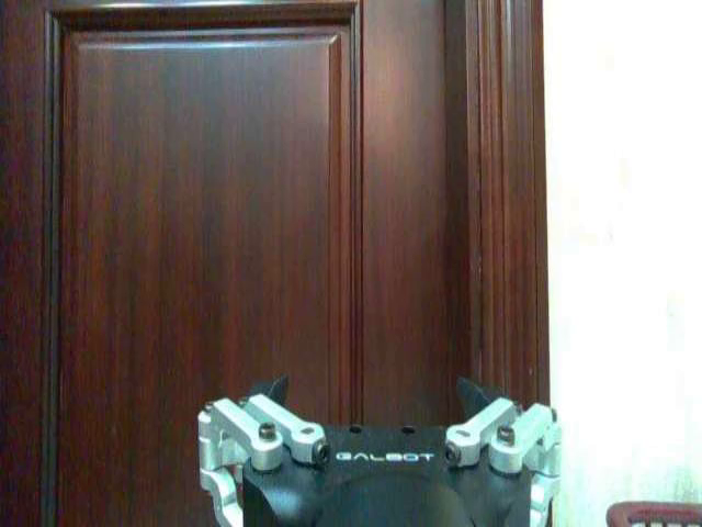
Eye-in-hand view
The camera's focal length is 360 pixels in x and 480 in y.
Question: From the camera, how far is point 75,234?
Answer: 48.3 centimetres.

Question: From the camera, how far is point 427,194?
Answer: 47.9 centimetres.

Question: From the camera, how far is point 324,267?
Answer: 48.2 centimetres.

Question: From the camera, how far is point 78,436?
Answer: 47.9 centimetres.

